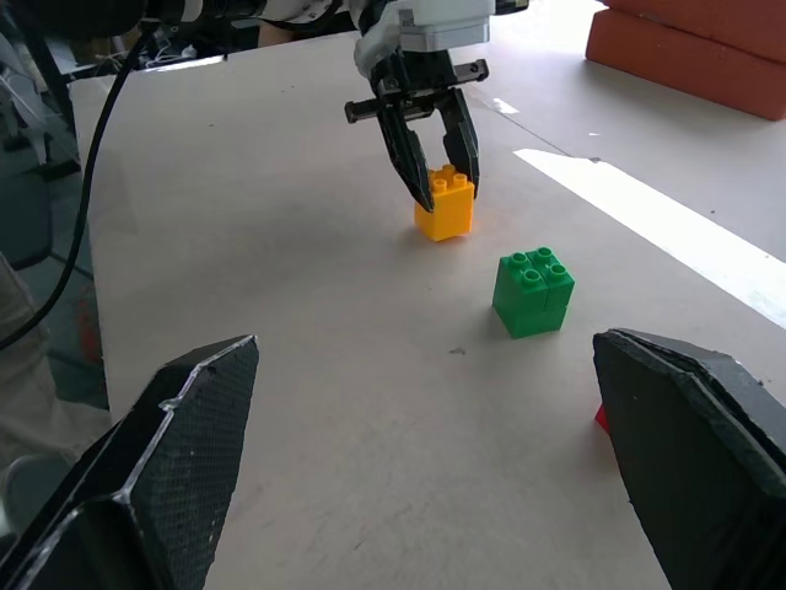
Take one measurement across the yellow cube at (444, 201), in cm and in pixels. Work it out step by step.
Real size: about 5.0 cm
Opposite edges: (441, 239), (447, 165)
Size in pixels = sqrt((447 - 441)^2 + (239 - 165)^2) = 74 px
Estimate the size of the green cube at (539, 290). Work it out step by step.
Real size: about 4.4 cm
Opposite edges: (494, 300), (574, 283)
Size in pixels = sqrt((574 - 494)^2 + (300 - 283)^2) = 82 px
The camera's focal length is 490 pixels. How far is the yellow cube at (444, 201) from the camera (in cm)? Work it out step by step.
Depth = focal length * real size / size in pixels = 490 * 5.0 / 74 = 33.1 cm
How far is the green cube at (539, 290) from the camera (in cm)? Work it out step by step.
Depth = focal length * real size / size in pixels = 490 * 4.4 / 82 = 26.3 cm
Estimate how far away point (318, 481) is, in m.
0.212
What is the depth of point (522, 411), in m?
0.232
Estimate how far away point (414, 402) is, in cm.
23.9
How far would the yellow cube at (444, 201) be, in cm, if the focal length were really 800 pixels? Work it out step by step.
Depth = focal length * real size / size in pixels = 800 * 5.0 / 74 = 54.1 cm
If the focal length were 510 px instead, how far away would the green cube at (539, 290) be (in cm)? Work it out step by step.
Depth = focal length * real size / size in pixels = 510 * 4.4 / 82 = 27.4 cm
